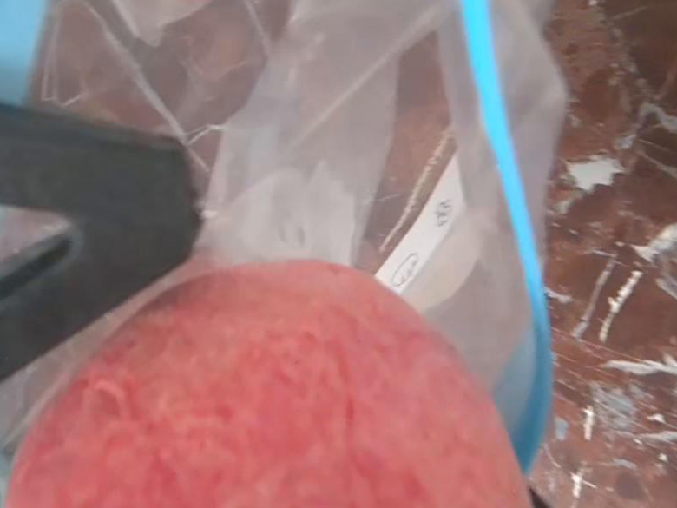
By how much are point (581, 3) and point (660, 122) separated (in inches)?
2.62

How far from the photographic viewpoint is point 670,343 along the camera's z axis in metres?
0.262

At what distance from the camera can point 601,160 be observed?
279mm

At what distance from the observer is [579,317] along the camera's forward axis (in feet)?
0.909

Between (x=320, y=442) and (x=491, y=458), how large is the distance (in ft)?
0.069

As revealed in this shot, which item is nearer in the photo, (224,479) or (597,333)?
(224,479)

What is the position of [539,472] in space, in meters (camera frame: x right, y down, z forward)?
(0.086, 0.087, 0.279)

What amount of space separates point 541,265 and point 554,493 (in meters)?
0.091

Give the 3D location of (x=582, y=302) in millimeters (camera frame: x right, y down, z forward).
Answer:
(107, 18, 277)

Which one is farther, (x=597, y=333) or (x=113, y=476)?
(x=597, y=333)

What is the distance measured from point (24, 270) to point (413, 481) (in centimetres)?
5.3

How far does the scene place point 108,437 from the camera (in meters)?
0.063

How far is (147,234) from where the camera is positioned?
0.076 m

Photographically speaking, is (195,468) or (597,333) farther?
(597,333)

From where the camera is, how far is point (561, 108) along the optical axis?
0.288 meters

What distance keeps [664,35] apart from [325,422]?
0.278m

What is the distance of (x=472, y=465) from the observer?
0.069 metres

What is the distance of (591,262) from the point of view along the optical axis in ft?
0.909

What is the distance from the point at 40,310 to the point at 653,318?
257 millimetres

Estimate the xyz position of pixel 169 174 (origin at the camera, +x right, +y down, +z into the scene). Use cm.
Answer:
(-2.2, -1.0, 7.4)

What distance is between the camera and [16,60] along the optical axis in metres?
0.066
